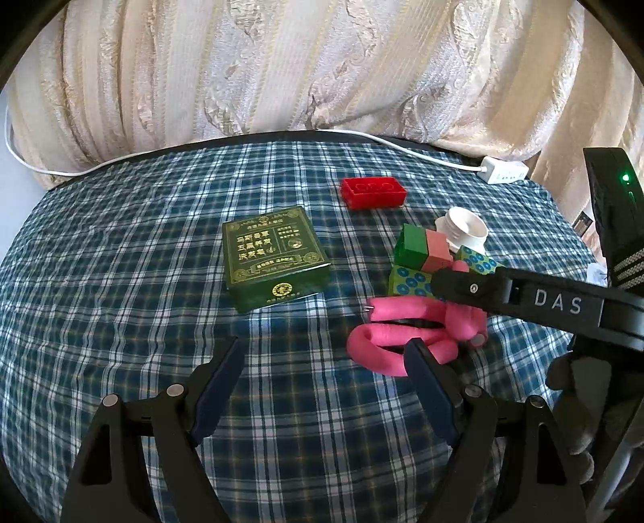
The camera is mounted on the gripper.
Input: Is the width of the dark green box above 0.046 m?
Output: Yes
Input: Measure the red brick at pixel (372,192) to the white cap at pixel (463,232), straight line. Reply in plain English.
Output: Straight-line distance, the red brick to the white cap: 0.099 m.
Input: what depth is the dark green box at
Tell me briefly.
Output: The depth of the dark green box is 0.153 m.
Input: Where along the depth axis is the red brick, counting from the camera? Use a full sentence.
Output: The camera sees the red brick at a depth of 0.235 m.
